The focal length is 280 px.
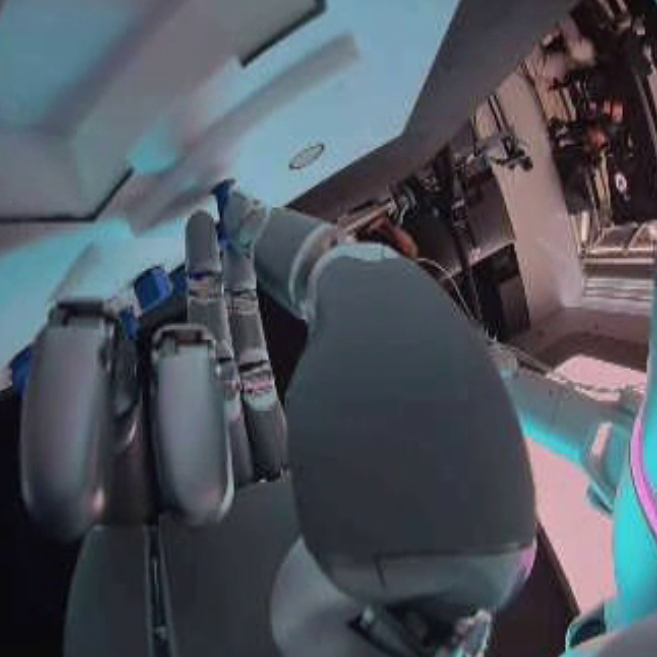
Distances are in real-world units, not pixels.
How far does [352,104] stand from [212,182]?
0.08 metres

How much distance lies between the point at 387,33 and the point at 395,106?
8.5cm

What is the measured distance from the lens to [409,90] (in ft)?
0.47

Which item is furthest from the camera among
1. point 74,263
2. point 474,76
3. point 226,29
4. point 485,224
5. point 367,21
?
point 485,224

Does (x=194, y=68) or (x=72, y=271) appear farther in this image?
(x=72, y=271)

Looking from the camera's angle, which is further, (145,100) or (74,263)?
(74,263)

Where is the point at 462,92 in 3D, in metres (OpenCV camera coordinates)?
(0.123, -0.164, 0.193)

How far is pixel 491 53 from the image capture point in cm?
13.7

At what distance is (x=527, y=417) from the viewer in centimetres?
39.4

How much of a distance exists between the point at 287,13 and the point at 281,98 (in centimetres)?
5.1

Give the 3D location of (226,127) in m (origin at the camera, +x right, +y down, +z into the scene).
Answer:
(-0.035, -0.057, 0.081)

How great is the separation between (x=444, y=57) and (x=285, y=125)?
0.343 ft

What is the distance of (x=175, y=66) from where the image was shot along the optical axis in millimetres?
36

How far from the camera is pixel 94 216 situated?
5.0 centimetres

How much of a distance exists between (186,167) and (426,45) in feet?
0.39

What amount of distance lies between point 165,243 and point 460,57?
7.98 inches

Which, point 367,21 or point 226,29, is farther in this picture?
point 367,21

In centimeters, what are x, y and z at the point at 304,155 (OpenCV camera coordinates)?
(-1.3, -7.9, 14.3)

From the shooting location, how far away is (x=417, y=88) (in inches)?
5.69

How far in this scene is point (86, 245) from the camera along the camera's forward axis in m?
0.09

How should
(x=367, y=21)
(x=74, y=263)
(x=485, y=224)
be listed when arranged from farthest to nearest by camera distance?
1. (x=485, y=224)
2. (x=74, y=263)
3. (x=367, y=21)

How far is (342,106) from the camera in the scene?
11.7 cm

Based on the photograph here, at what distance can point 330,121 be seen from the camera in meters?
0.12
